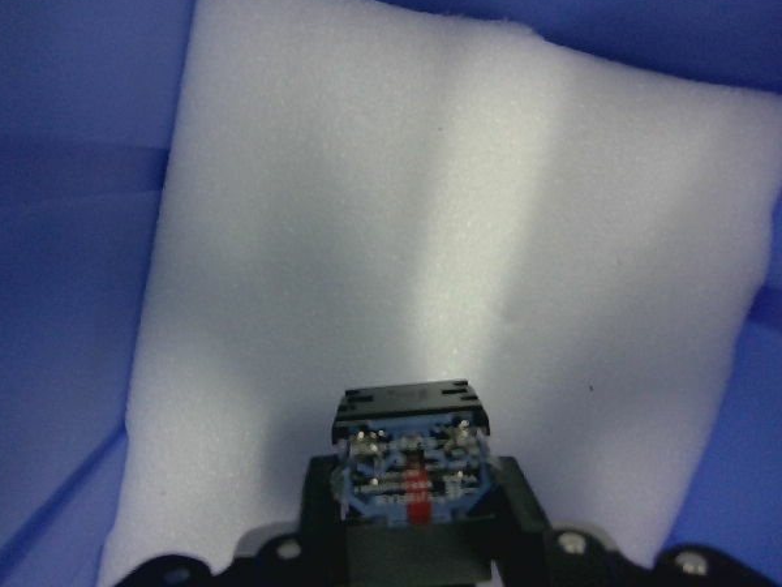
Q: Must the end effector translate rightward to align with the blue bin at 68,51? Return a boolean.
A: false
